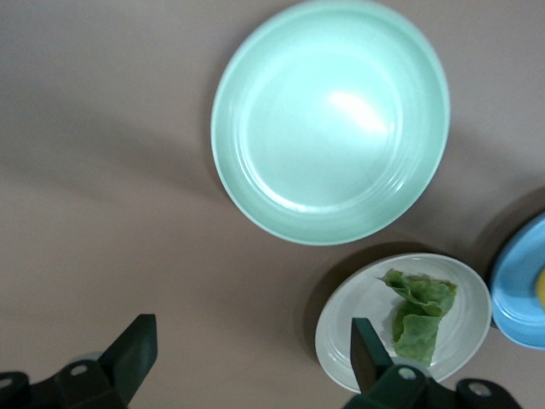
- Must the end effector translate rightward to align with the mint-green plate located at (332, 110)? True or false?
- true
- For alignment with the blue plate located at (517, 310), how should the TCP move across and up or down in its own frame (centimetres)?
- Go 29.6 centimetres to the right and 7.8 centimetres down.
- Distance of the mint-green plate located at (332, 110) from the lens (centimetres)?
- Estimated at 28.6 centimetres.
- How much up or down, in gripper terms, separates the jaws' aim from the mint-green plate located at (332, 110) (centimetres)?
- Offset is 13.6 centimetres up.
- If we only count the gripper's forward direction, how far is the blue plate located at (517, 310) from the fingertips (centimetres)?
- Something like 21.7 centimetres.
